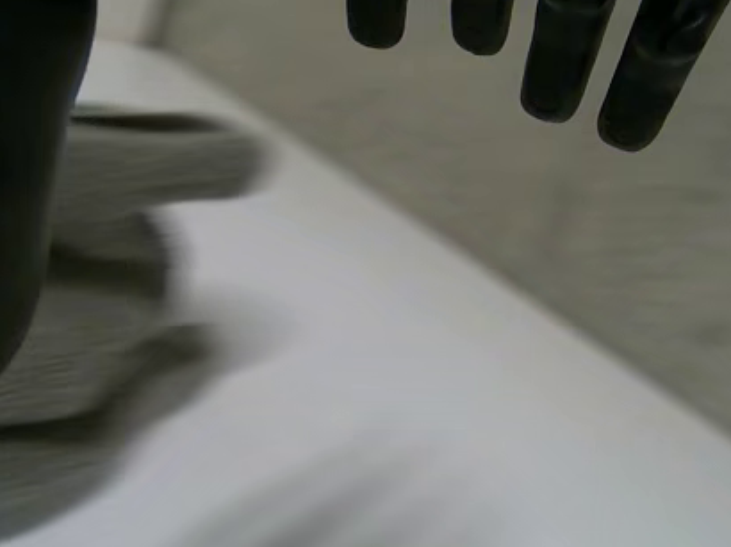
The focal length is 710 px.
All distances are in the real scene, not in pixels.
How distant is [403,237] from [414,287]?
0.12 metres

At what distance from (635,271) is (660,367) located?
9.3 centimetres

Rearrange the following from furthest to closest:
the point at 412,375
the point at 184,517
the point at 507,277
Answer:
the point at 507,277
the point at 412,375
the point at 184,517

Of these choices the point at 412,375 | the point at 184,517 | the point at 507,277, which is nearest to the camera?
the point at 184,517

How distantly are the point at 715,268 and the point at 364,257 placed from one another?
12.05 inches

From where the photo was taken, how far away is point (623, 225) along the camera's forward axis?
2.139ft

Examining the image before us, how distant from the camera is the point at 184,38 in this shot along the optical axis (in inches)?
36.13

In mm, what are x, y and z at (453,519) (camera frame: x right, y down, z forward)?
(48, 133, 377)

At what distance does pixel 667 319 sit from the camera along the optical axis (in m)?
0.65

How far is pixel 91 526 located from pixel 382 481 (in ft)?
0.51

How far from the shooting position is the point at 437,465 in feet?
1.35

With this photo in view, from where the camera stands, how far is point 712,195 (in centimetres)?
60.7

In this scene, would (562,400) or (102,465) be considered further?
(562,400)

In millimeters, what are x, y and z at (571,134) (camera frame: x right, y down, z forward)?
(192, -130, 664)

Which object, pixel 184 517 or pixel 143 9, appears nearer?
pixel 184 517

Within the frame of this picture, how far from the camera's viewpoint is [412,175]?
2.500 ft

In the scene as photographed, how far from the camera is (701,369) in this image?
25.03 inches

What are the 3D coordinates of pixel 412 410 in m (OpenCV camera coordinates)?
(0.030, 0.088, 0.448)

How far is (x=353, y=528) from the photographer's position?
34.1 cm

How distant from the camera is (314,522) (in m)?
0.33

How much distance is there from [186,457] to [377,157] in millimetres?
510

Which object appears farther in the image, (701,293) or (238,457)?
(701,293)

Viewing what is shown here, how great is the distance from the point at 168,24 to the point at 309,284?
0.56 meters
